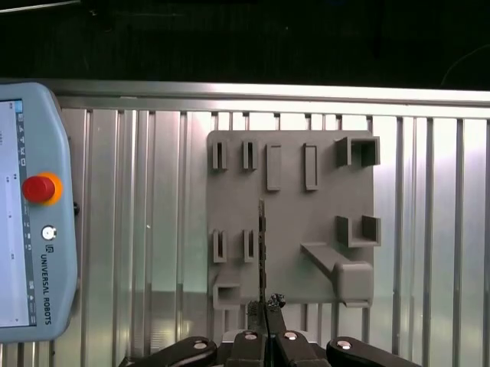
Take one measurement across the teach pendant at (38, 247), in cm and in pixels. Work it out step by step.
Physical size ≈ 29.2 cm
Edges: (38, 83), (38, 341)
Size in pixels = 341 - 83 = 258 px
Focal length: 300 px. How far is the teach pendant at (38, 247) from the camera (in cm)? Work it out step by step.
Depth = focal length × physical size / size in pixels = 300 × 29.2 / 258 = 34.0 cm
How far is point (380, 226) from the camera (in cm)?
34.2
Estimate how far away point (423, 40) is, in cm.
118.5
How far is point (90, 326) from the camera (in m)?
0.380
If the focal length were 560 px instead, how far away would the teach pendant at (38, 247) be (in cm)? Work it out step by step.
Depth = focal length × physical size / size in pixels = 560 × 29.2 / 258 = 63.4 cm
